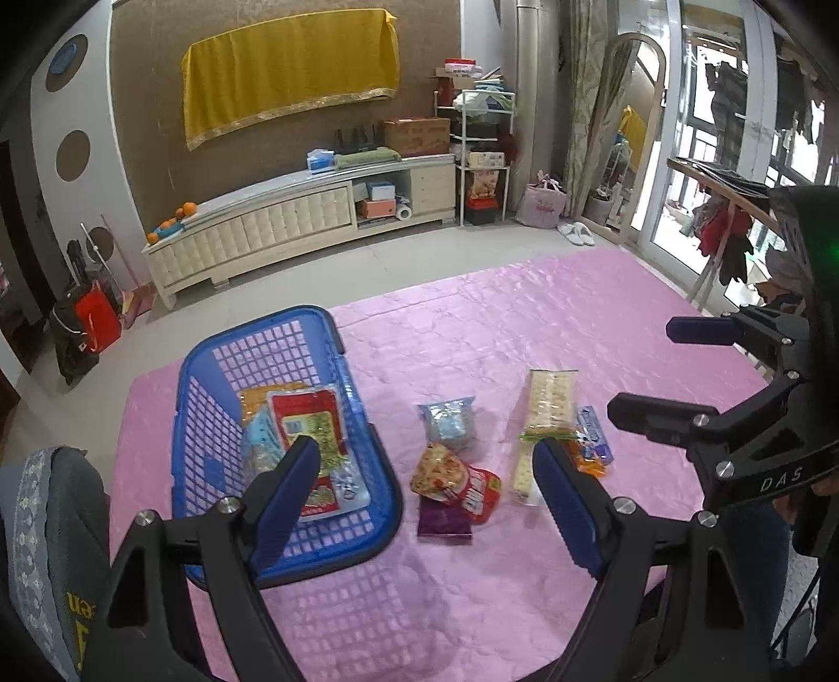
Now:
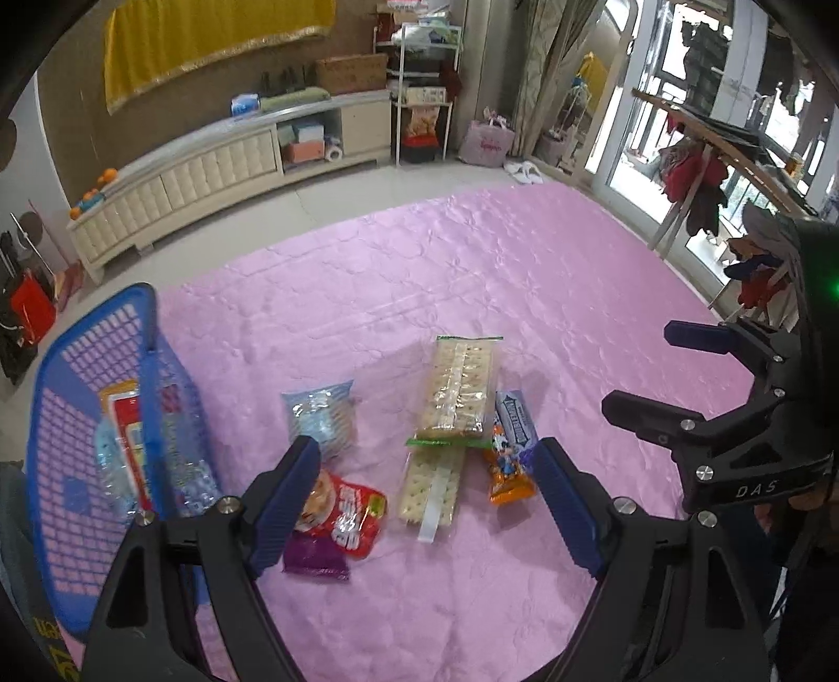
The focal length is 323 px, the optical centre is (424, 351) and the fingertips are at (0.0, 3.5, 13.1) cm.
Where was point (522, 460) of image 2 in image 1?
[597, 451]
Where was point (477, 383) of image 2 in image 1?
[563, 399]
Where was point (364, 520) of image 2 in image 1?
[486, 493]
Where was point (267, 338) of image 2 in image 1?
[398, 365]
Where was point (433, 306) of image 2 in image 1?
[525, 348]
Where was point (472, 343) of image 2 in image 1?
[557, 373]
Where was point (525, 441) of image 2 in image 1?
[597, 439]
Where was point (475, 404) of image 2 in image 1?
[564, 412]
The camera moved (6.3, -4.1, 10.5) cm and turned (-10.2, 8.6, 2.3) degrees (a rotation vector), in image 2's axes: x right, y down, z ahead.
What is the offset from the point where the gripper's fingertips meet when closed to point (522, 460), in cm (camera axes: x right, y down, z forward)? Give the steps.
Same point in image 1: (597, 451)
Lens distortion: too large to triangulate
Depth by eye: about 23.3 cm
Right of the camera: about 7.6 cm
Down from the camera: about 8.5 cm
Offset = (right, down, depth) - fingertips = (7.6, 8.5, 23.3) - (0.0, 3.5, 13.1) = (7.6, 5.0, 10.2) cm
Between the fingers? no
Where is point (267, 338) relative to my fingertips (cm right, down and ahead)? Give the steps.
Same point in image 1: (398, 365)
Lens distortion: too large to triangulate
Depth by eye: about 30.6 cm
Right of the camera: about -16.3 cm
Down from the camera: about -1.4 cm
Offset = (right, down, depth) - fingertips = (-16.3, -1.4, 30.6) - (0.0, 3.5, 13.1) = (-16.3, -4.9, 17.5) cm
Between the fingers? no
